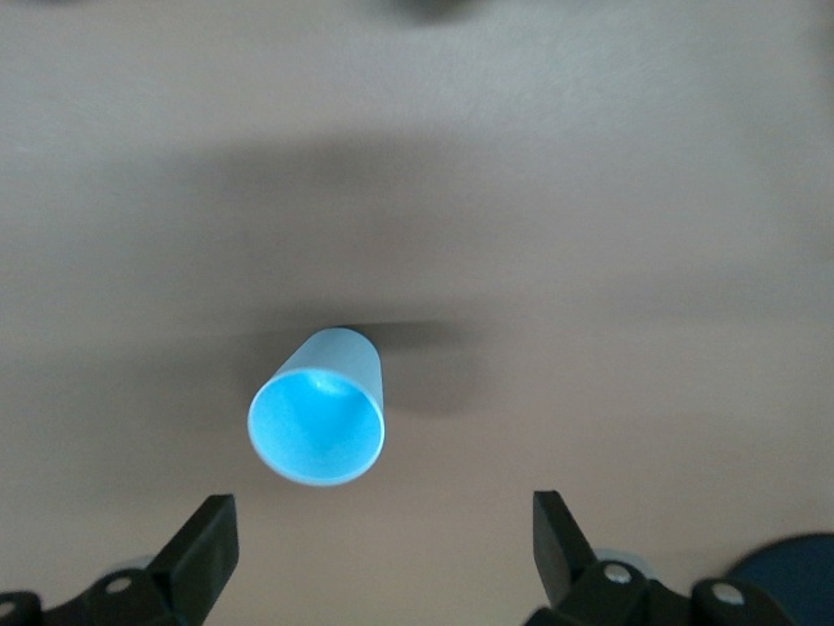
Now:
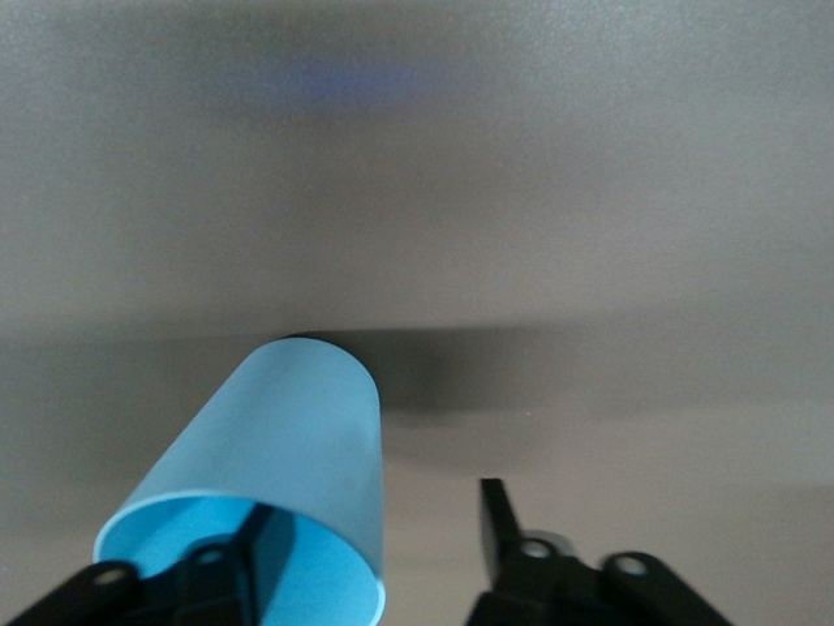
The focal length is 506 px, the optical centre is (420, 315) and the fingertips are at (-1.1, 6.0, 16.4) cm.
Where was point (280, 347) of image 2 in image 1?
[327, 332]
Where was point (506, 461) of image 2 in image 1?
[458, 407]
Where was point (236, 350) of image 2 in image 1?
[301, 336]
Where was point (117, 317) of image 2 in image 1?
[237, 319]
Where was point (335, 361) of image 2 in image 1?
[357, 337]
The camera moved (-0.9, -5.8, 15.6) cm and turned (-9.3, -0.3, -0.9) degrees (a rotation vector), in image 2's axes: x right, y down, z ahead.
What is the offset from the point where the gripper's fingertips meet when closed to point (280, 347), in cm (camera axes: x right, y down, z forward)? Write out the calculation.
In image 1: (327, 332)
Lens distortion: small
With the camera's turn undone = (327, 332) rotated by (9.3, 0.3, 0.9) degrees = (329, 248)
Parallax in y = 248 - 347 = -99 px
Pixels from centre = 248 - 315 = -67 px
Depth = (focal length × move down - pixels from centre × move ahead) / parallax = (506 × (-5.8) - (-67) × 15.6) / (-99) = (-2934.8 - (-1045.2)) / (-99) = -1889.6 / (-99) = 19.1 cm
Right of the camera = (x - centre x) × depth / focal length = (280 - 420) × 19.1 / 506 = -5.3 cm
Down from the camera = (y - centre y) × depth / focal length = (347 - 315) × 19.1 / 506 = 1.2 cm
From the fingertips = (right, down, depth) - fingertips = (-5.3, 1.2, 19.1) - (-1.1, 6.0, 16.4) = (-4.2, -4.8, 2.7) cm
Would the fingertips close on that exact spot? no
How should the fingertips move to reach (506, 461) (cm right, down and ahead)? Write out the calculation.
In image 1: (458, 407)
Lens distortion: small
With the camera's turn undone = (458, 407) rotated by (9.3, 0.3, 0.9) degrees = (459, 324)
Parallax in y = 324 - 461 = -137 px
Pixels from centre = 324 - 315 = 9 px
Depth = (focal length × move down - pixels from centre × move ahead) / parallax = (506 × (-5.8) - 9 × 15.6) / (-137) = (-2934.8 - 140.4) / (-137) = -3075.2 / (-137) = 22.4 cm
Right of the camera = (x - centre x) × depth / focal length = (506 - 420) × 22.4 / 506 = 3.8 cm
Down from the camera = (y - centre y) × depth / focal length = (461 - 315) × 22.4 / 506 = 6.5 cm
From the fingertips = (right, down, depth) - fingertips = (3.8, 6.5, 22.4) - (-1.1, 6.0, 16.4) = (4.9, 0.5, 6.0) cm
Would the fingertips close on that exact spot? no
